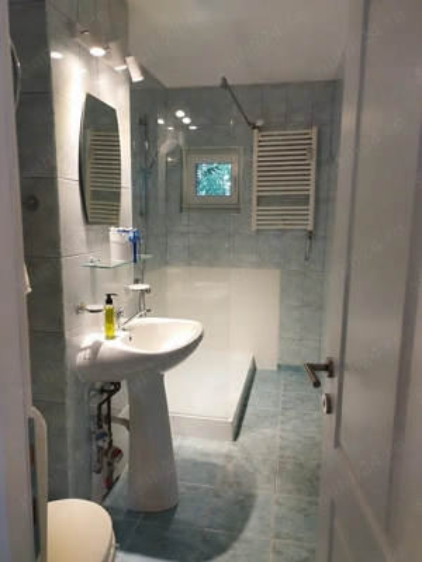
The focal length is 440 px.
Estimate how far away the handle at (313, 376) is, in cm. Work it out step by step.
Edges: (305, 370), (333, 363)
Real span ~ 6.9 cm
Span in pixels = sqrt((333 - 305)**2 + (370 - 363)**2) = 29 px
Depth = focal length * real span / span in pixels = 440 * 6.9 / 29 = 104.7 cm
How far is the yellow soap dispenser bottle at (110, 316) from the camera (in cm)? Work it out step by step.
Edges: (108, 293), (110, 339)
Real span ~ 21.4 cm
Span in pixels = sqrt((110 - 108)**2 + (339 - 293)**2) = 46 px
Depth = focal length * real span / span in pixels = 440 * 21.4 / 46 = 204.7 cm
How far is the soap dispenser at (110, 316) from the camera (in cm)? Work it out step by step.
Edges: (109, 293), (109, 340)
Real span ~ 21.6 cm
Span in pixels = 340 - 293 = 47 px
Depth = focal length * real span / span in pixels = 440 * 21.6 / 47 = 202.2 cm
